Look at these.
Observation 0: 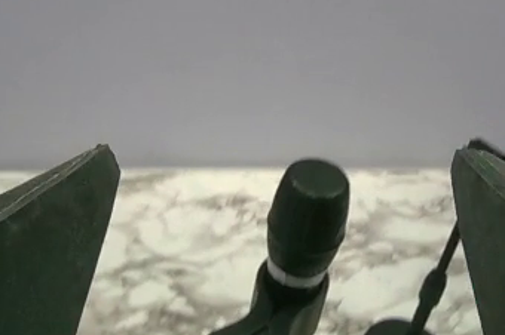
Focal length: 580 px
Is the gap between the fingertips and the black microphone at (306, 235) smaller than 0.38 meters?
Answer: yes
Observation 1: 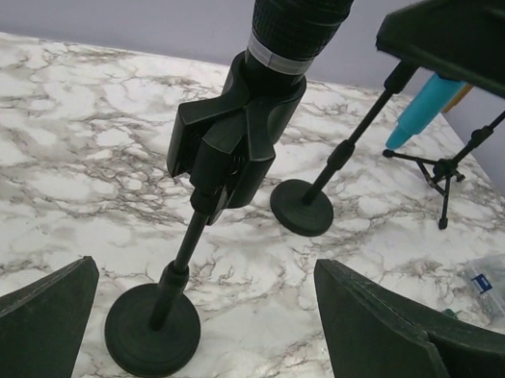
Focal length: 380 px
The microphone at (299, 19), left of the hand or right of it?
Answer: Right.
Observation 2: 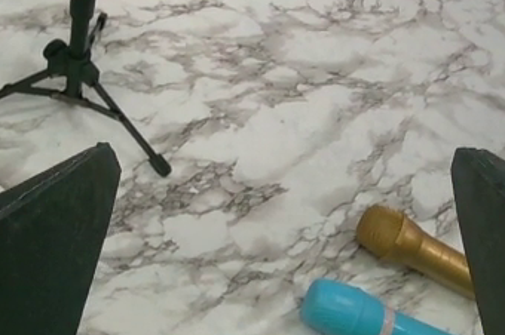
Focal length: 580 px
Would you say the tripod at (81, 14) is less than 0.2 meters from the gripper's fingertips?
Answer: no
